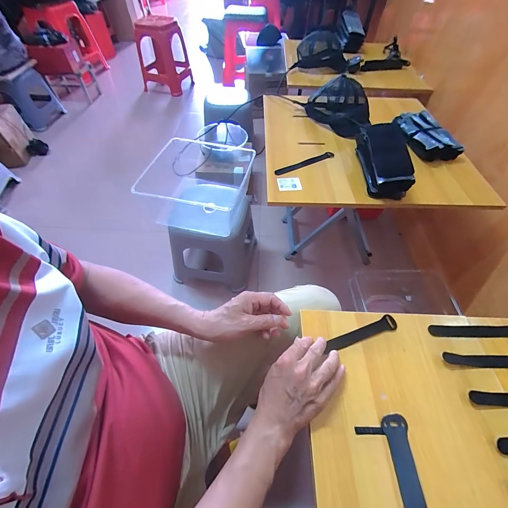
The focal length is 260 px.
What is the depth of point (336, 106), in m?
0.794
